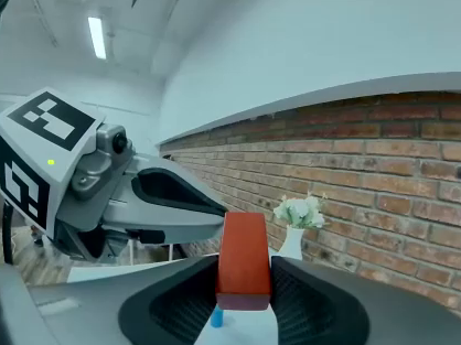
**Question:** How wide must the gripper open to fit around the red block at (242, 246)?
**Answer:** 3.0 cm

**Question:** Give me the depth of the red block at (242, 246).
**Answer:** 10.2 cm

